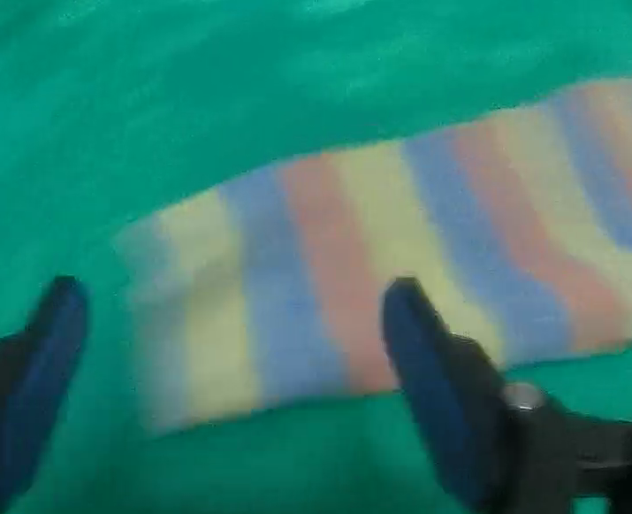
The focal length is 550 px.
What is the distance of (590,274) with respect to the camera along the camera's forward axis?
0.20 meters

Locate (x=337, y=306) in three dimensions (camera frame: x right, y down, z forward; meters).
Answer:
(0.008, 0.018, 0.196)

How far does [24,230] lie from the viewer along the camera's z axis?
20.8 centimetres

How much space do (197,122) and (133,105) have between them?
3.3 cm

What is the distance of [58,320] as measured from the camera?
0.10m

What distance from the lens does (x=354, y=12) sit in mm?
269

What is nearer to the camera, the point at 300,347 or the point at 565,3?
the point at 300,347

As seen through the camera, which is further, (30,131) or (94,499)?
(30,131)

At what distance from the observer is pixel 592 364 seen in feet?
0.66

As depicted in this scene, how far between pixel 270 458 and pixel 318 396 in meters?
0.03

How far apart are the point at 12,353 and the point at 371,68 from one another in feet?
0.71

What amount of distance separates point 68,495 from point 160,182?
13.3cm

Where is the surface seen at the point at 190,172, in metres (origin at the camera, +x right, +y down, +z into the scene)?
(-0.053, -0.035, 0.225)

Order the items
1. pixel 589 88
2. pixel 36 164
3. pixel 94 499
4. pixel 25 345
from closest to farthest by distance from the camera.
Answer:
pixel 25 345
pixel 94 499
pixel 36 164
pixel 589 88

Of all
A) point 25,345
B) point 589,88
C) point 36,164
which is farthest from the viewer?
point 589,88

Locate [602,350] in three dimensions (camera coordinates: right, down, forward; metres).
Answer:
(0.117, 0.043, 0.200)

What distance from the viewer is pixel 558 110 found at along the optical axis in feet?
0.80

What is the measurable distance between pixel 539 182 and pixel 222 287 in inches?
5.53

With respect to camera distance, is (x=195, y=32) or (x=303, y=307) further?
(x=195, y=32)

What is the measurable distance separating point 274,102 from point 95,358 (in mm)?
138

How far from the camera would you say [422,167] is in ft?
0.73

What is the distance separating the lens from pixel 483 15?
0.28m

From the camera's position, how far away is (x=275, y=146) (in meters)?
0.23
